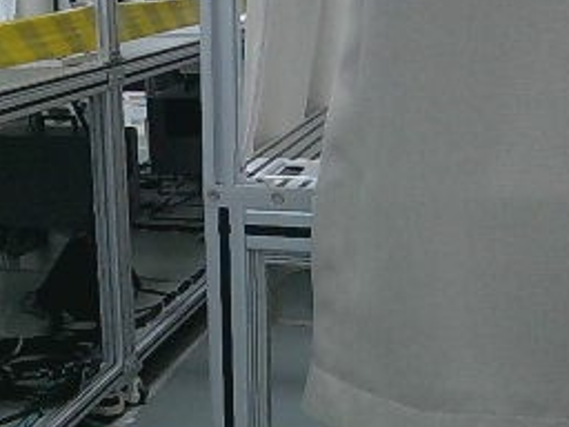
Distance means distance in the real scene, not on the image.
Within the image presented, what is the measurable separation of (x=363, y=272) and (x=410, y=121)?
0.132m

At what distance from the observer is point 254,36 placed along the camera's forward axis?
42.25 inches

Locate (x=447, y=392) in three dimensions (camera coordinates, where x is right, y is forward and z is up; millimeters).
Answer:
(140, 914, -156)

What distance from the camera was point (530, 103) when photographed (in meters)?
0.844

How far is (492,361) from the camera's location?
899mm

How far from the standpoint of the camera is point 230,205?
36.50 inches

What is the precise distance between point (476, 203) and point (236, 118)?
0.216m

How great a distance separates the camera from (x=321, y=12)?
1.171 meters

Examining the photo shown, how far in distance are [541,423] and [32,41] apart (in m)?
1.266

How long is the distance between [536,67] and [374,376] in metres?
0.290

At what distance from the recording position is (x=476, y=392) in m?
0.911

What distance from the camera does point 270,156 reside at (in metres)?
1.064

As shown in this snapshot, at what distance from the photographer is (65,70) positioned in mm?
1929

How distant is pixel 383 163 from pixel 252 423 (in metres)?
0.279

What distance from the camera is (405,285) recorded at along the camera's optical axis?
887mm

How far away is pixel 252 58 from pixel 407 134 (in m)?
0.274

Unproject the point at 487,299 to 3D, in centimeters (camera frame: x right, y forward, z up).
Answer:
(16.6, 88.3, -7.2)

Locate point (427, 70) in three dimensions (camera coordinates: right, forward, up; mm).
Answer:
(111, 845, 112)
